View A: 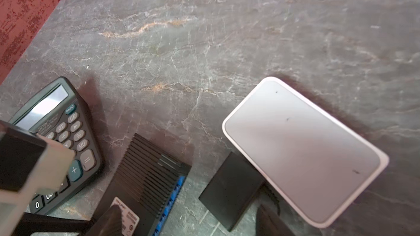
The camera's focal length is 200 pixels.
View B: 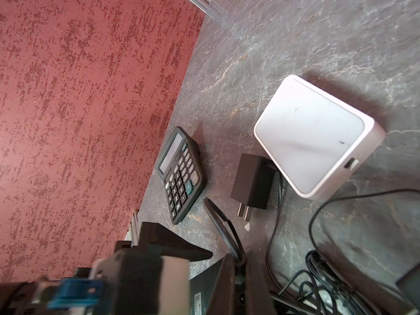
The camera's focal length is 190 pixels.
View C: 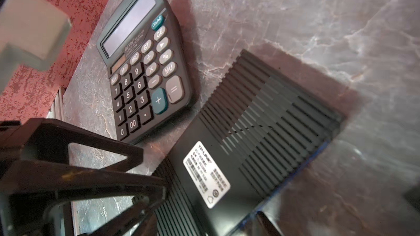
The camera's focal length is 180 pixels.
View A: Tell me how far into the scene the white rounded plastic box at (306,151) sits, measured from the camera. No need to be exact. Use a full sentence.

The range from the camera to the white rounded plastic box at (306,151) is 16 cm.

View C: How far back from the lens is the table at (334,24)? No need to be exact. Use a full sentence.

The table at (334,24) is at a depth of 11 cm.

